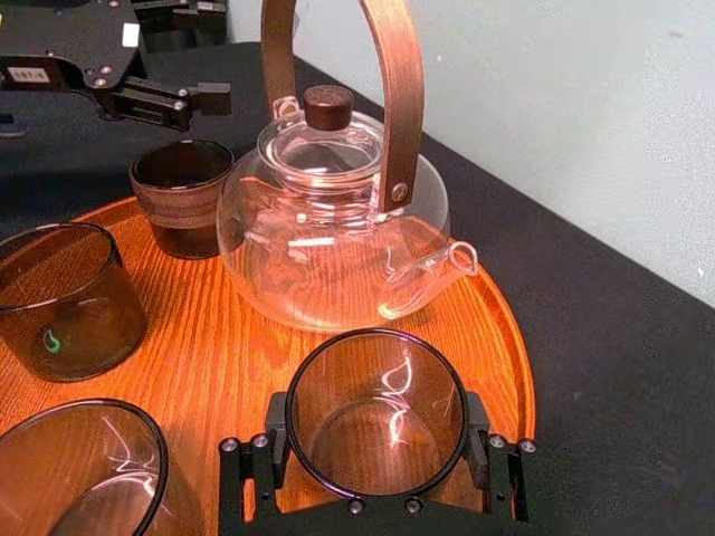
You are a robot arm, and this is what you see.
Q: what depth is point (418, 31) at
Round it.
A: 0.44 metres
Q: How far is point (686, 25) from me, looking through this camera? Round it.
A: 0.25 metres
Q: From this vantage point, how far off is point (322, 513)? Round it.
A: 0.12 metres
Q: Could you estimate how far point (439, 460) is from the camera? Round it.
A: 0.19 metres
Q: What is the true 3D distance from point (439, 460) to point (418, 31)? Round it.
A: 0.41 metres
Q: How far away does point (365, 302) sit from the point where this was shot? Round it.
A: 0.24 metres
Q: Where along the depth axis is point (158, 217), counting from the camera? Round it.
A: 0.29 metres
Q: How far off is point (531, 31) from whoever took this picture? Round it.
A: 0.34 metres
